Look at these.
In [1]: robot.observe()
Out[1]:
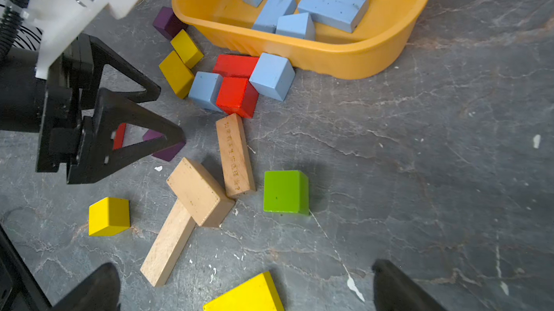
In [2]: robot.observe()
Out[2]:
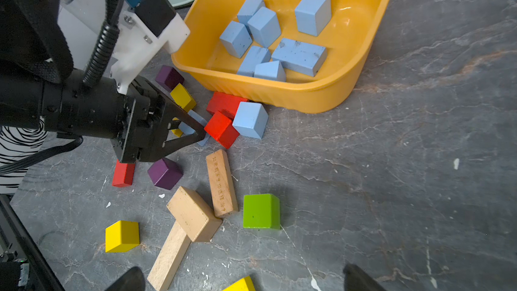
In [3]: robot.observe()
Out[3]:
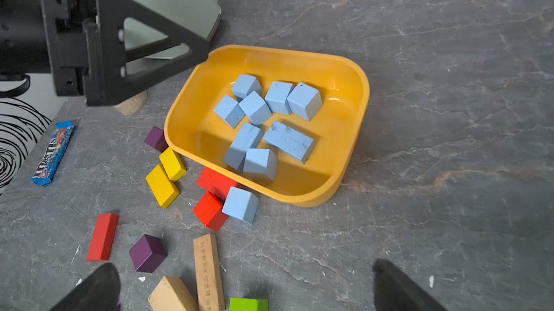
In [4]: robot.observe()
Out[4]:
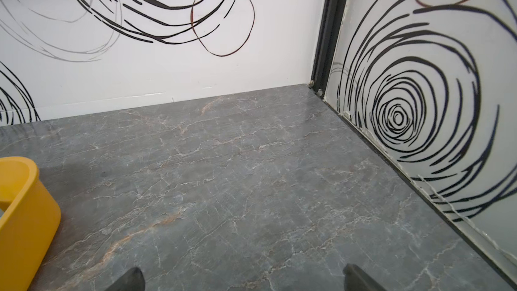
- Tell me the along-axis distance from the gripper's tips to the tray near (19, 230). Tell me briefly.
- Something like 6.3 cm.
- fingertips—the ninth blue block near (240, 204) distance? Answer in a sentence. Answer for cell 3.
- It's 20.8 cm.
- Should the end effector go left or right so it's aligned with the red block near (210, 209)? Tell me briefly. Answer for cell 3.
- Left, as far as I can tell.
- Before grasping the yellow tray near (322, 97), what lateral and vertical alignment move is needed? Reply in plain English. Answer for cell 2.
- 7.1 cm to the right and 5.0 cm up, then it's aligned.
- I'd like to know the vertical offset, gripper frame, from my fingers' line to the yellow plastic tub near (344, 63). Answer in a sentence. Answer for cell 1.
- Go 3.6 cm up.
